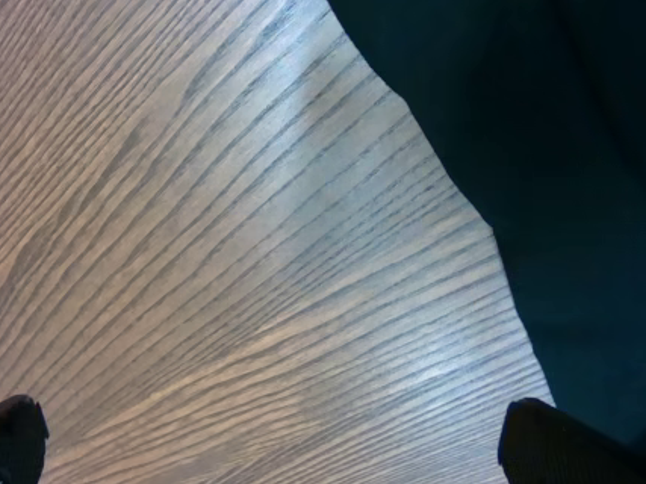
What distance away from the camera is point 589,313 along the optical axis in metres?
0.22

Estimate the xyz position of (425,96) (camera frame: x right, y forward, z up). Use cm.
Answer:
(3.7, 18.5, 5.4)

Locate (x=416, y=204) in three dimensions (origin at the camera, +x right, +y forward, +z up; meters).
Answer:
(0.041, 0.221, 0.016)

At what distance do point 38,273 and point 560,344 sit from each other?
0.28m

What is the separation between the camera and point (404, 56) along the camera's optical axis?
0.596 feet

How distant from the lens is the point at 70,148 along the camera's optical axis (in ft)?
0.78

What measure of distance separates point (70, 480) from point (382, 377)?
0.27 metres

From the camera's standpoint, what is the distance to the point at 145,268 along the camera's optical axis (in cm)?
26.1

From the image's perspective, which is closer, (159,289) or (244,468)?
(159,289)

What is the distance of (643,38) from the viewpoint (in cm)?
16.3

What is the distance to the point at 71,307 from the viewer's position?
0.28m

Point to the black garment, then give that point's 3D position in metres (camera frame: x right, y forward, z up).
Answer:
[595,171], at (0.096, 0.184, 0.025)

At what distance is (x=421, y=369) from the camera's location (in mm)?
258

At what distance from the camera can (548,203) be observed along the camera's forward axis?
19.5 cm

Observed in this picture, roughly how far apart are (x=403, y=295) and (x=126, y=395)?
19.3 cm

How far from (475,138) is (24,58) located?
0.21 meters

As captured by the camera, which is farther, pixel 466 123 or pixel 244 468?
pixel 244 468

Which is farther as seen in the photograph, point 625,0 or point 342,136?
point 342,136
